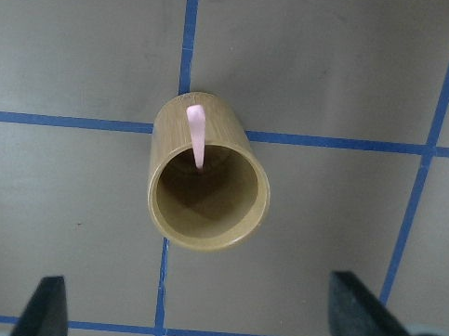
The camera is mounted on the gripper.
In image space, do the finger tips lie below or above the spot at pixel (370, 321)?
above

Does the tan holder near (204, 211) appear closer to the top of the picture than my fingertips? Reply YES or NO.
YES

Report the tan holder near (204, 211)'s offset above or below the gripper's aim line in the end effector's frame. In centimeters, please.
2.7 cm down

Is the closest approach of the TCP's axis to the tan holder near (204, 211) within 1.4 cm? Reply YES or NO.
NO

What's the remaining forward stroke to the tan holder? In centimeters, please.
approximately 17.4 cm

